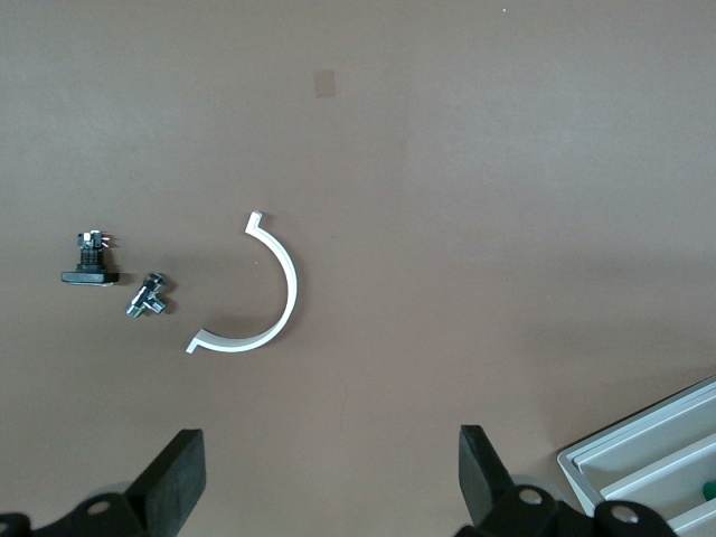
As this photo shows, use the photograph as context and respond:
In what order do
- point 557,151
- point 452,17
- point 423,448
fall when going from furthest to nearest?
1. point 423,448
2. point 557,151
3. point 452,17

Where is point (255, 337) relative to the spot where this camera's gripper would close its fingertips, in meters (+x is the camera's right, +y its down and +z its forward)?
(-0.124, 0.019, 0.385)

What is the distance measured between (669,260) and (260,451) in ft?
1.934

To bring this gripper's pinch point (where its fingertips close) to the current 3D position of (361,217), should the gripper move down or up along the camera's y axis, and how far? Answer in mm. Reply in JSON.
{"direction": "up", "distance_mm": 130}

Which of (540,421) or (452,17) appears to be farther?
(540,421)

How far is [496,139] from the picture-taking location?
1.676ft

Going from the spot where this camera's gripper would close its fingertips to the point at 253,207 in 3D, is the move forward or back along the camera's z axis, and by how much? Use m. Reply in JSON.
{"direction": "forward", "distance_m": 0.358}

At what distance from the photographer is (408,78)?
49.6 cm

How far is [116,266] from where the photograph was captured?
1.750ft

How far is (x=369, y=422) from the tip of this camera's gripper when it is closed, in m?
0.441

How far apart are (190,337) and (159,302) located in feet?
0.193

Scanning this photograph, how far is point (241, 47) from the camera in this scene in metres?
0.486

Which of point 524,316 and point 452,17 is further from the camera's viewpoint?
point 524,316

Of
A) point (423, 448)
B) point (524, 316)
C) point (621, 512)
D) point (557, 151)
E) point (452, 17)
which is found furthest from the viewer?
point (423, 448)

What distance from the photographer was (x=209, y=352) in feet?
1.833

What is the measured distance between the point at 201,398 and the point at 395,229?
0.337m

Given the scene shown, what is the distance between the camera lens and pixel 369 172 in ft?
1.694

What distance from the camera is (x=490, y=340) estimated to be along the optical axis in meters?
0.561

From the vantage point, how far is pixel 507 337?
22.08 inches

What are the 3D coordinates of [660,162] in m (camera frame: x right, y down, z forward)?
(0.361, -0.134, 0.519)

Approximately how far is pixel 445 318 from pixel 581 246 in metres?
0.190

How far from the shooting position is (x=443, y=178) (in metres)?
0.519

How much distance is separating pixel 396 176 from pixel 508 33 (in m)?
0.203

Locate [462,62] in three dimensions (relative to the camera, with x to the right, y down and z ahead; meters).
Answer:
(0.116, -0.242, 0.493)

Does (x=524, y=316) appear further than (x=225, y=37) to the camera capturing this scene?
Yes

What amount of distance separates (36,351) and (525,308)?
2.072 ft

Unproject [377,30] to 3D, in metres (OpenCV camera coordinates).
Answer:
(0.018, -0.273, 0.485)
